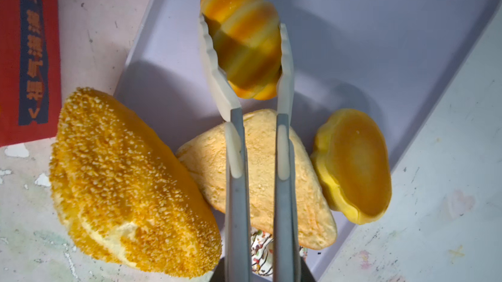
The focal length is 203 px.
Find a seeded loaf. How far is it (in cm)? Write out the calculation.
Position in the image: (128, 181)
Edge pixels: (57, 128), (199, 276)
Apparent span = sqrt((199 - 57)^2 + (276 - 128)^2) = 205 px
Physical span ≈ 15.1 cm
Depth = focal length * physical span / apparent span = 203 * 15.1 / 205 = 15.0 cm
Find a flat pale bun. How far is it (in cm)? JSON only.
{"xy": [265, 181], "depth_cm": 16.6}
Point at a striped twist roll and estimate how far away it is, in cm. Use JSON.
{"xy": [243, 62], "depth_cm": 13.8}
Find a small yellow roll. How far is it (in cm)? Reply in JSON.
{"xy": [352, 165], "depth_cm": 16.8}
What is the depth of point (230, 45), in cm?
13.6
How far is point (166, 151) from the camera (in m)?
0.158
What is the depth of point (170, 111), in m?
0.195
